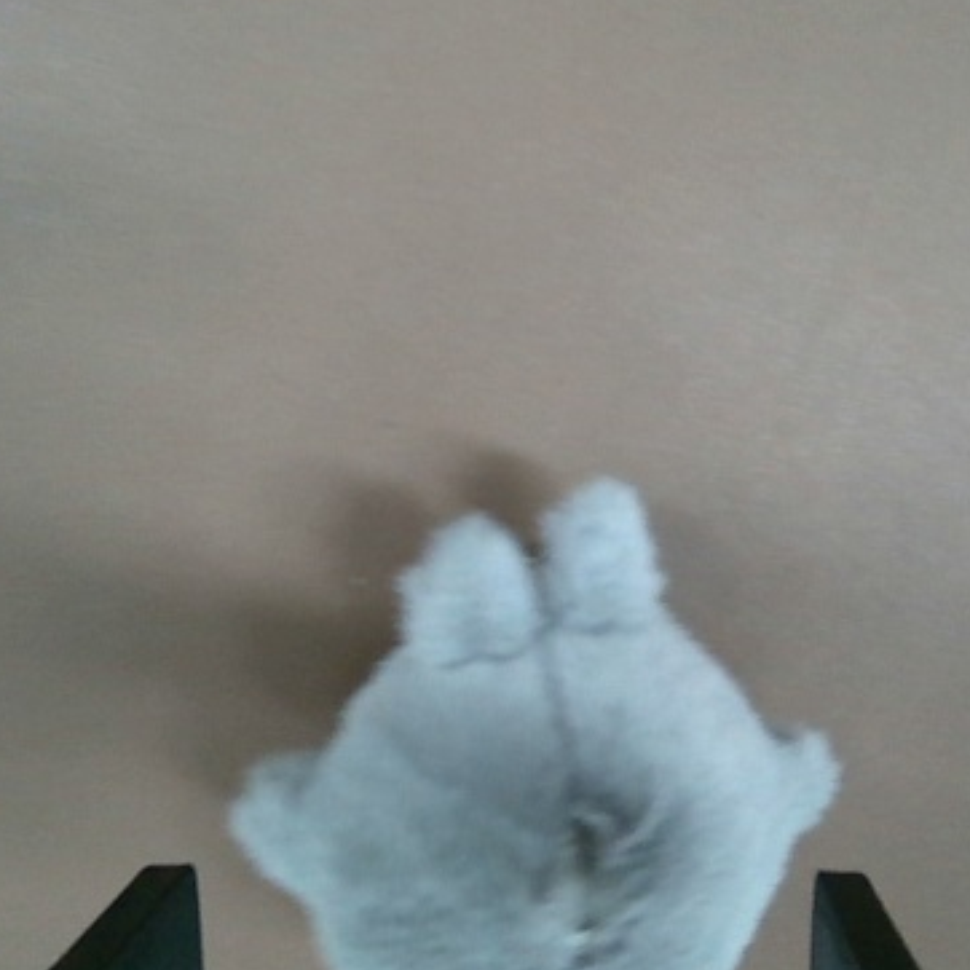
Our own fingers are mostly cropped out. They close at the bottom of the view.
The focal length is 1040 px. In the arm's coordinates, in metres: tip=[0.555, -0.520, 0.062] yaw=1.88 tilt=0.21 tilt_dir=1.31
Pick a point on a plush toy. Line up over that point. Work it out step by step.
Plush toy: at (537, 840)
Where the gripper would land: (502, 911)
Gap right in the picture ≈ 0.007 m
Gap up in the picture ≈ 0.010 m
Picture right, in the arm's axes = (cos(yaw), sin(yaw)) = (cos(1.88), sin(1.88)) = (-0.304, 0.953)
Picture up, in the arm's axes = (-sin(yaw), cos(yaw)) = (-0.953, -0.304)
Move = gap right × picture right + gap up × picture up = 0.007 × (-0.304, 0.953) + 0.010 × (-0.953, -0.304) = (-0.012, 0.004) m
Target = tip + move = (0.555, -0.520) + (-0.012, 0.004) = (0.543, -0.516) m
Distance to move = √((-0.012)² + 0.004²) = 0.013 m
Lined up before the move (within 0.02 m)? 0.013 < 0.02, so yes
